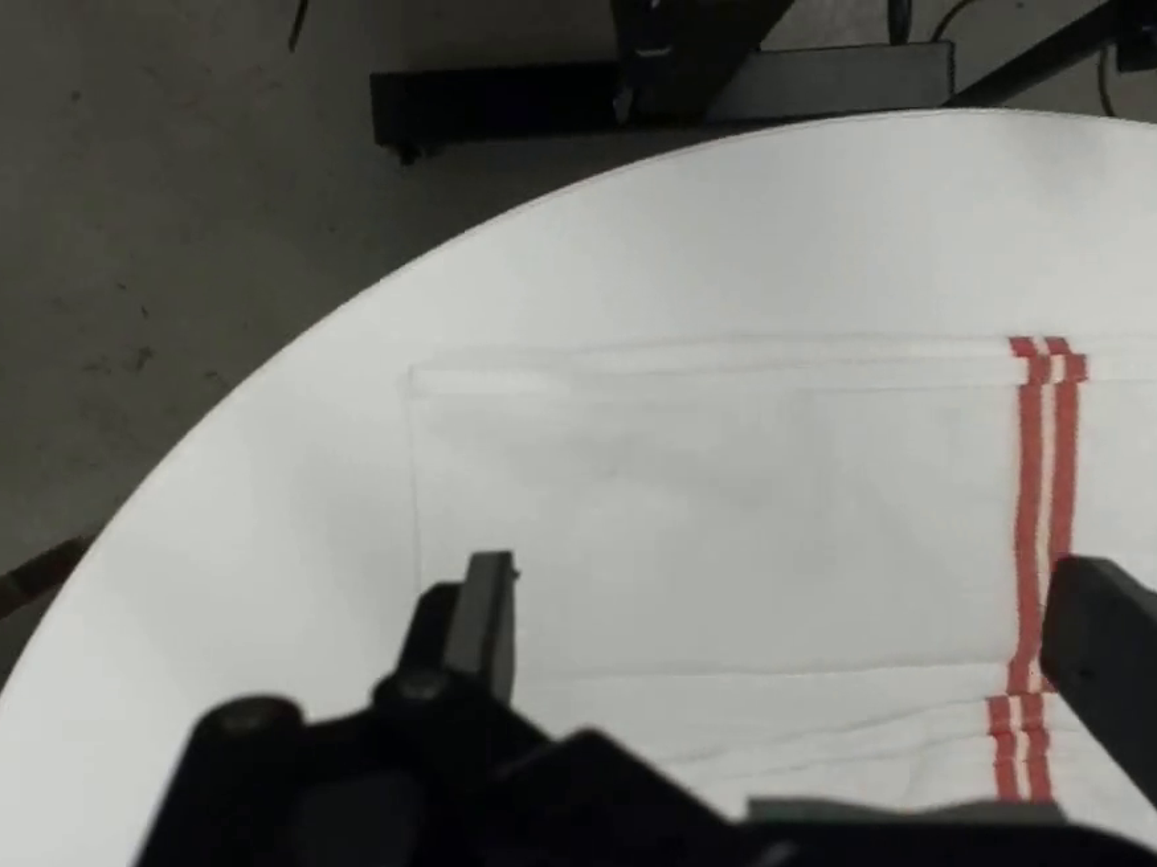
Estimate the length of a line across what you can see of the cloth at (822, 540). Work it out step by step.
Physical size: about 19.8 cm
Opposite edges: (819, 796), (825, 340)
Size in pixels = sqrt((825 - 819)^2 + (796 - 340)^2) = 456 px
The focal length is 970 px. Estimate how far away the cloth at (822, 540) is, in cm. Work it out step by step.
Depth = focal length * physical size / size in pixels = 970 * 19.8 / 456 = 42.1 cm
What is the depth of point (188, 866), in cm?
8.6
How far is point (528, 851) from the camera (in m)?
0.092
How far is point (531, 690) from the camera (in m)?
0.415
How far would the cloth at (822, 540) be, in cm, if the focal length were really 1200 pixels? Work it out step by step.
Depth = focal length * physical size / size in pixels = 1200 * 19.8 / 456 = 52.1 cm
